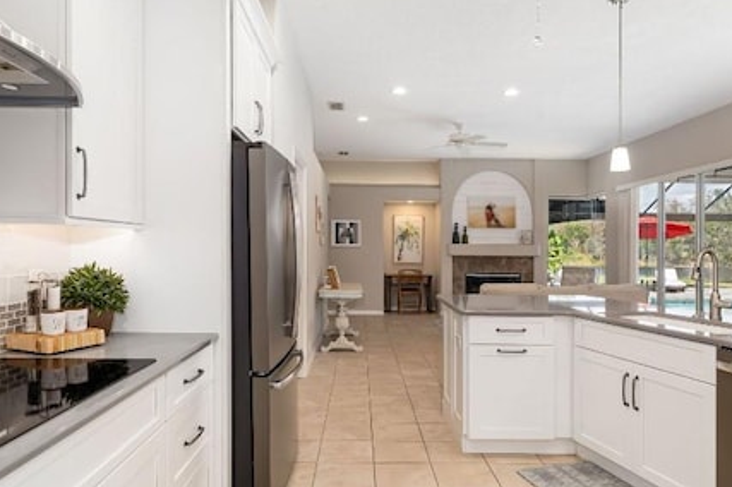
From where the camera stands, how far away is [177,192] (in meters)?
2.36

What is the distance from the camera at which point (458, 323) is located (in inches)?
133

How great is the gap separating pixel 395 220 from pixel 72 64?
369 inches

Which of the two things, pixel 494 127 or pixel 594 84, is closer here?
pixel 594 84

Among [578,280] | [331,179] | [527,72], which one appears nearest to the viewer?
[527,72]

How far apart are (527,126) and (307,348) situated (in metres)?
4.09

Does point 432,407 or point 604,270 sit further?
point 604,270

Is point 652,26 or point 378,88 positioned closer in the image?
point 652,26

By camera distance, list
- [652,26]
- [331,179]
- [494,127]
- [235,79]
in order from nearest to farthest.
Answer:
1. [235,79]
2. [652,26]
3. [494,127]
4. [331,179]

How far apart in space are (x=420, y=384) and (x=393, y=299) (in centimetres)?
582

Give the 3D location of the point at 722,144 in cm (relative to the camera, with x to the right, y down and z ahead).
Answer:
(386, -107, 548)

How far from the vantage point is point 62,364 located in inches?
71.3

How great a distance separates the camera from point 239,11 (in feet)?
8.15

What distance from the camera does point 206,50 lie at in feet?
7.69

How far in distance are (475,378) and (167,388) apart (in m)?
1.86

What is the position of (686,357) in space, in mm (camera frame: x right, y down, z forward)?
(1410, 501, 2228)

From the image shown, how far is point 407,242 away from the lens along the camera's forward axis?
10997mm

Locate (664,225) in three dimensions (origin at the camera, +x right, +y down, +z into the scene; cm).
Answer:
(404, -24, 690)

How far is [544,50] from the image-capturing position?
13.8 feet

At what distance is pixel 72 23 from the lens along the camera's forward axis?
1.78m

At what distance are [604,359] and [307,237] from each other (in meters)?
3.25

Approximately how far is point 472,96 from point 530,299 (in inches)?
102

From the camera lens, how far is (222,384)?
2310 millimetres
